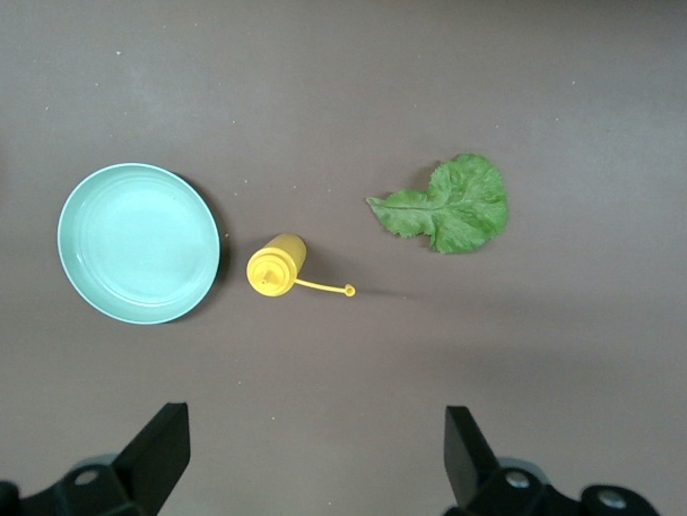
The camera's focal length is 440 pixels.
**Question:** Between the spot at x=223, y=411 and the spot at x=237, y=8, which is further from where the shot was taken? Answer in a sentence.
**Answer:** Checking the spot at x=237, y=8 against the spot at x=223, y=411, the farther from the camera turns out to be the spot at x=223, y=411.

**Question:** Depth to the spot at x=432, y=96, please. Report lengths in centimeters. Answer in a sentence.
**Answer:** The distance between the lens and the spot at x=432, y=96 is 51.8 cm.

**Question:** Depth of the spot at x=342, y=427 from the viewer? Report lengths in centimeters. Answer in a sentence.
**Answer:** Relative to the camera, the spot at x=342, y=427 sits at a depth of 59.6 cm.

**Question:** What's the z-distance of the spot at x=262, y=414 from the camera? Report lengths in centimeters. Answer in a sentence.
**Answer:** The camera is separated from the spot at x=262, y=414 by 59.5 cm.

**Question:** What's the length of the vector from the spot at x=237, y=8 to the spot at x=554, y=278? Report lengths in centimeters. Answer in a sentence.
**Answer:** The real-world distance between the spot at x=237, y=8 and the spot at x=554, y=278 is approximately 50.6 cm.

